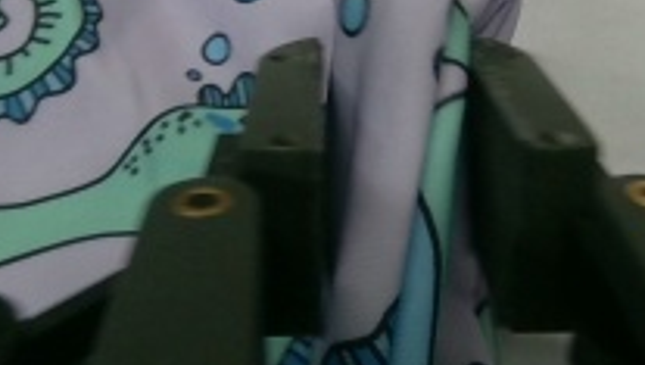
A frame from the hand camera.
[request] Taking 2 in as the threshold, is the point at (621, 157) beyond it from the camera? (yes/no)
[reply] Yes
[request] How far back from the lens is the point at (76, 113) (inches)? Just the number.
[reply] 3.9
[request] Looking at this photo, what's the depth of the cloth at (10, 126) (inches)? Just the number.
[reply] 4.2
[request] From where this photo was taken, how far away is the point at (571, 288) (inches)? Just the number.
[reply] 3.0
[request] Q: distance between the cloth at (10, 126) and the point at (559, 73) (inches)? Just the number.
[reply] 3.5
